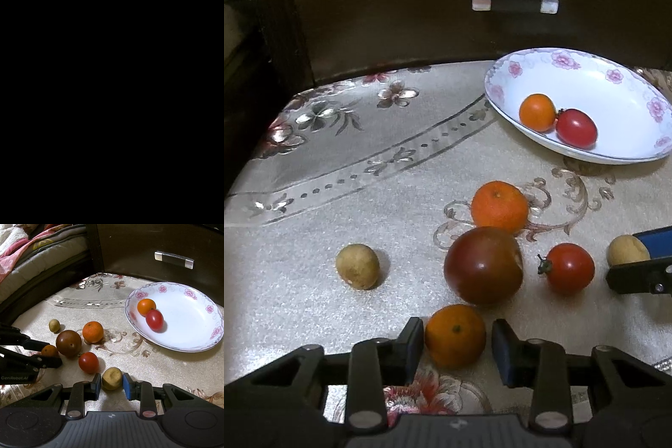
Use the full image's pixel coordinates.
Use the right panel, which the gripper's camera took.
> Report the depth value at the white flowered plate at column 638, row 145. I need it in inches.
approximately 9 inches
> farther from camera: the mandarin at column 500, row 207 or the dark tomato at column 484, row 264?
the mandarin
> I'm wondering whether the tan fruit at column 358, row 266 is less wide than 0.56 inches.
no
